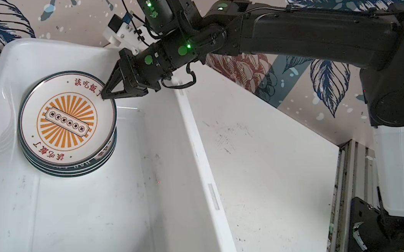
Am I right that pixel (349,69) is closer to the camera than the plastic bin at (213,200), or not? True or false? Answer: false
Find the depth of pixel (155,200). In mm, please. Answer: 488 mm
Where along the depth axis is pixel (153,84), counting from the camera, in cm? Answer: 46.1 cm
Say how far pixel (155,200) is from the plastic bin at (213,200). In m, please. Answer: 0.163 m
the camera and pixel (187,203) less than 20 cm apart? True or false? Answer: false
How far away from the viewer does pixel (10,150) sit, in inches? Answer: 15.3 in
